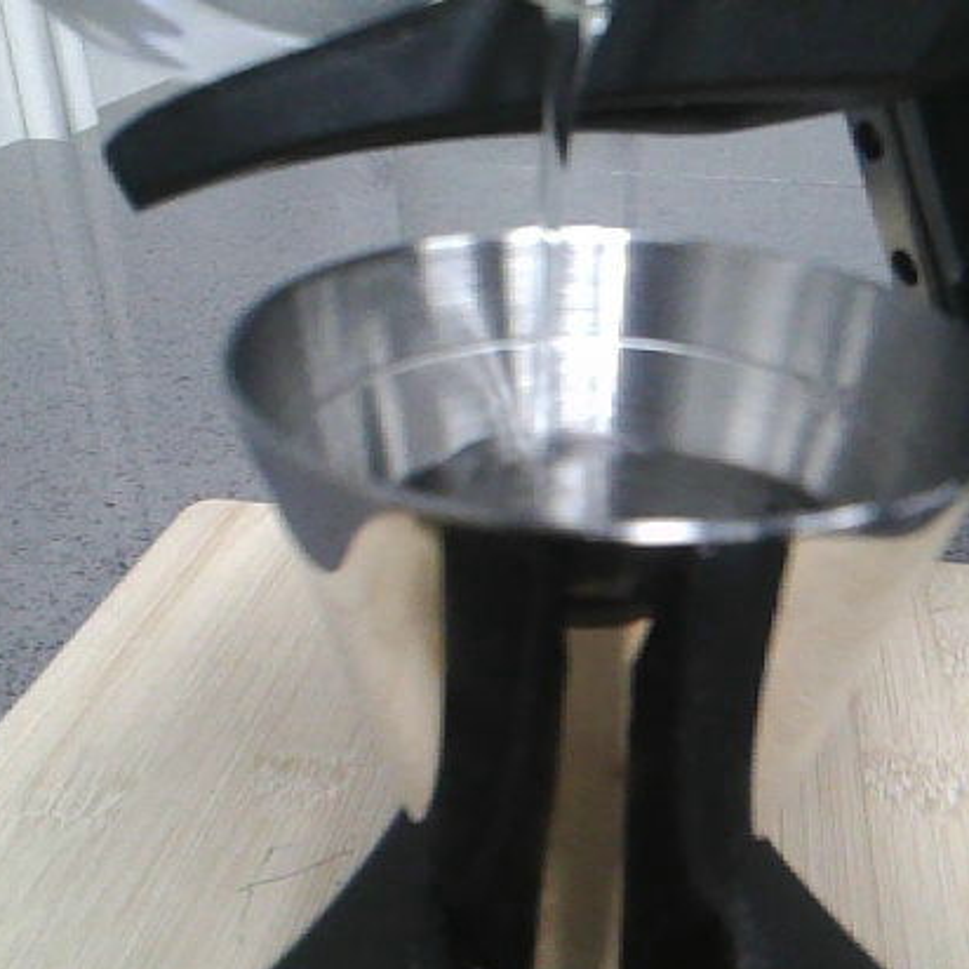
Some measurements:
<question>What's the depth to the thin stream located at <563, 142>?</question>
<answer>~10.3 centimeters</answer>
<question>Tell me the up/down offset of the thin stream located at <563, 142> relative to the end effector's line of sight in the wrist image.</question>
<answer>up by 6.7 centimeters</answer>
